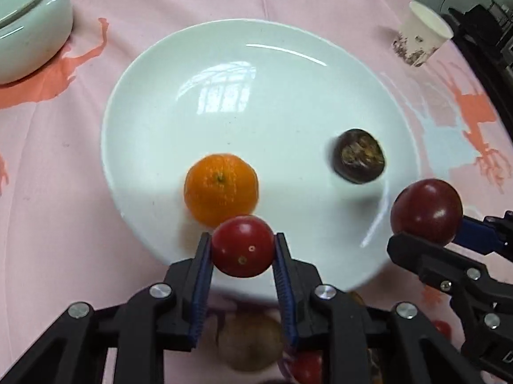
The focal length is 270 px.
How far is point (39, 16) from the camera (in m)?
0.18
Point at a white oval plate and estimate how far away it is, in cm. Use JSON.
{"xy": [269, 94], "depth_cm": 23.9}
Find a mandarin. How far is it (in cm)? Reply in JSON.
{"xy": [220, 184], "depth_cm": 15.2}
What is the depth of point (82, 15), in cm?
25.0
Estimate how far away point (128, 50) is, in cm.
24.0
